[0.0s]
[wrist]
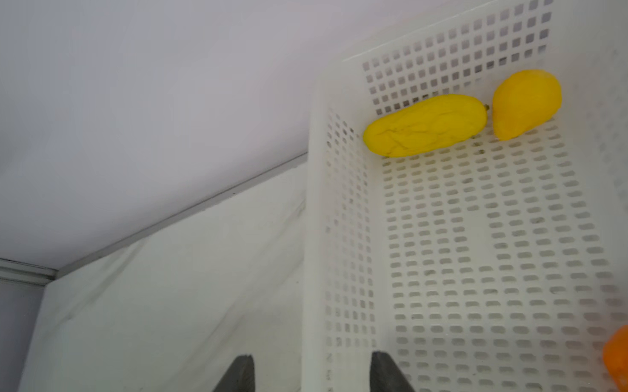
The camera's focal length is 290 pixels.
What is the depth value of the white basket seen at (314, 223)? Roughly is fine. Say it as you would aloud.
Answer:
twenty-four centimetres
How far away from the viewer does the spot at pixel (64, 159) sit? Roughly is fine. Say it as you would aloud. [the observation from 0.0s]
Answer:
thirty-eight centimetres
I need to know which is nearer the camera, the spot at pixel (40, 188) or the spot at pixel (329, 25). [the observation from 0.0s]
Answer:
the spot at pixel (329, 25)
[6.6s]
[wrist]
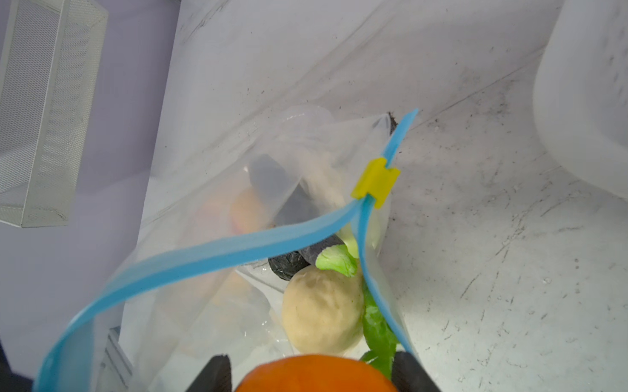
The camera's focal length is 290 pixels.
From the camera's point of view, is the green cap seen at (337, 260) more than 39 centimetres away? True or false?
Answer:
false
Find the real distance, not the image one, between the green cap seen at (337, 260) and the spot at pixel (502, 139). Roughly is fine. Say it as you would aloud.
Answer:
fifteen centimetres
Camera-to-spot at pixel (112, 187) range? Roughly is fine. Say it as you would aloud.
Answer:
fifty-nine centimetres
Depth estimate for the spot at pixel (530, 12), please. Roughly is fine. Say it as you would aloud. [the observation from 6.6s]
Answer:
twenty-one centimetres
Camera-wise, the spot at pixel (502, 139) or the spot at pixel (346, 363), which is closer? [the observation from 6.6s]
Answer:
the spot at pixel (346, 363)
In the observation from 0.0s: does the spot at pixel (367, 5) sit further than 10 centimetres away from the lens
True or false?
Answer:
true
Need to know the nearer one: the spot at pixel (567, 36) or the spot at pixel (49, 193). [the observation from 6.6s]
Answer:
the spot at pixel (567, 36)
